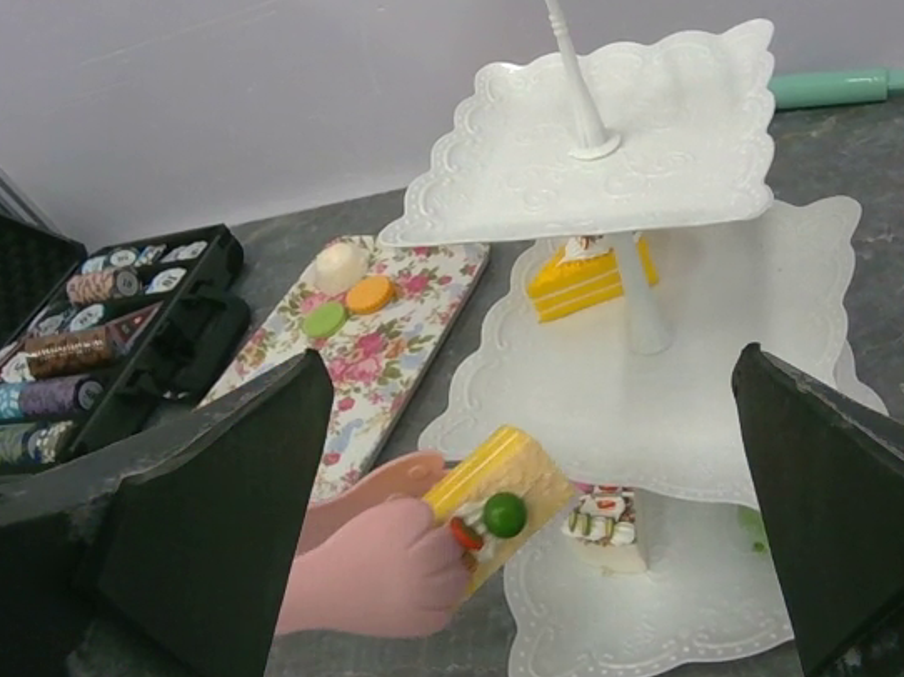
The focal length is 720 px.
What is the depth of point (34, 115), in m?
0.879
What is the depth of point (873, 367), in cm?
48.0
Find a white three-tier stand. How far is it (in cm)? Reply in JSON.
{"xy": [607, 145], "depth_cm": 30.3}
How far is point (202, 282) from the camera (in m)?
0.764
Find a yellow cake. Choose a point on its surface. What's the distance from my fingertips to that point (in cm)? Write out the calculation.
Where the fingertips would meet: at (530, 367), depth ≈ 15.0 cm
Yellow cake: at (509, 471), depth ≈ 23.4 cm
Ahead = object depth - fingertip depth = 23.4 - 15.0 = 8.4 cm
Right of the fingertips ≈ -0.8 cm
Down from the fingertips ≈ 4.3 cm
Total distance = √(ahead² + right² + down²) = √(8.4² + (-0.8)² + 4.3²) = 9.5 cm
